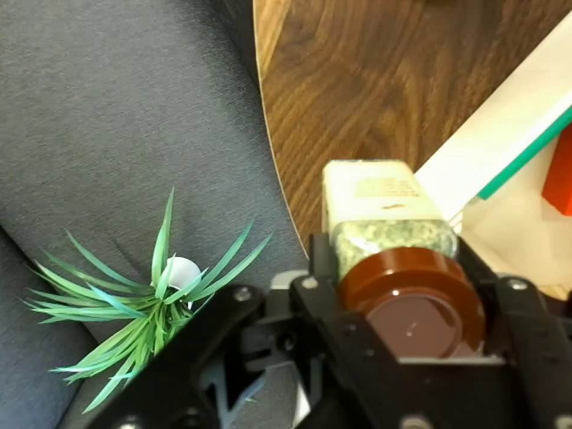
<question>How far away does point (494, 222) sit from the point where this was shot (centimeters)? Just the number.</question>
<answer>26.1</answer>
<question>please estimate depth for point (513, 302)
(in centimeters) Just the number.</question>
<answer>11.2</answer>
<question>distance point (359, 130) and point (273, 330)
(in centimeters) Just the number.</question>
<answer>15.9</answer>
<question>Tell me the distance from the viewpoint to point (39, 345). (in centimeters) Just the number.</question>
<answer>102.9</answer>
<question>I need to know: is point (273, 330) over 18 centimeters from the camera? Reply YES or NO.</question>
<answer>NO</answer>
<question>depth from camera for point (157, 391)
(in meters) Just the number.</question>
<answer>0.086</answer>
